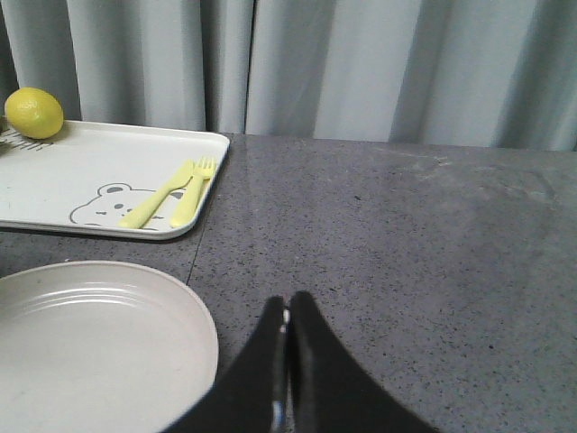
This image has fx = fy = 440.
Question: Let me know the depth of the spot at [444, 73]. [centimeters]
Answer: 67.6

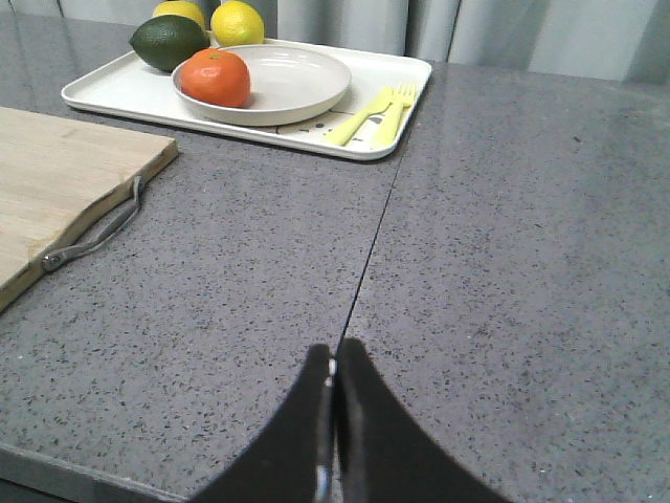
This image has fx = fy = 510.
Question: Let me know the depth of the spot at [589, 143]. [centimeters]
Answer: 53.5

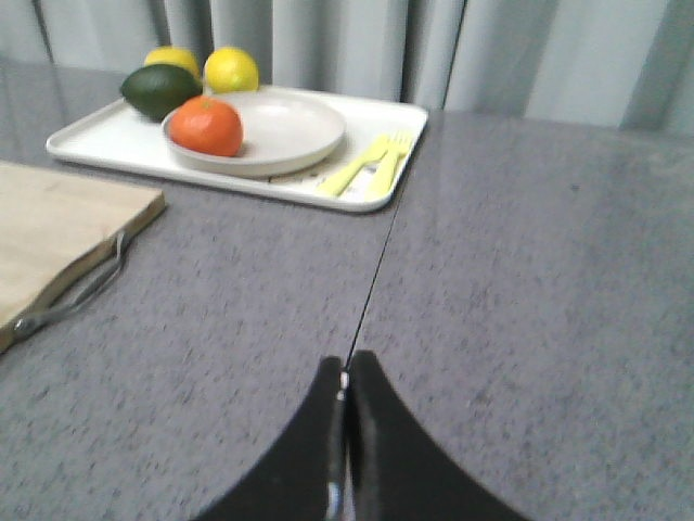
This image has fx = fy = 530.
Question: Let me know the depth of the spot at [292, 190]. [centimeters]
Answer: 51.4

